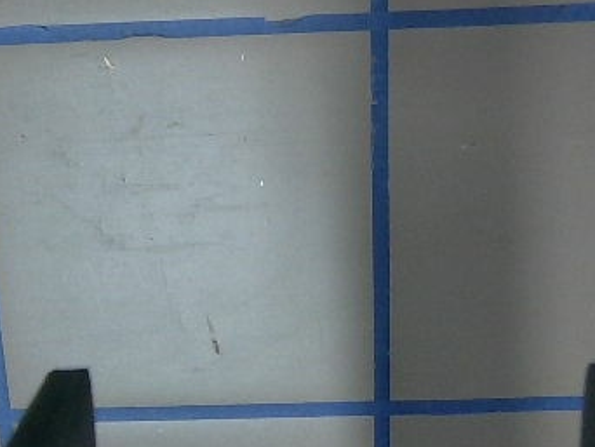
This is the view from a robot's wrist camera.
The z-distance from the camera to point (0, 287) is 492 mm.
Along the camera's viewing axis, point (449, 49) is 450 mm out.
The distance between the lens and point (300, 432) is 519 mm.
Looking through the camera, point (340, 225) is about 479 mm away.
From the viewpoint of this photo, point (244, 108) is 460 mm away.
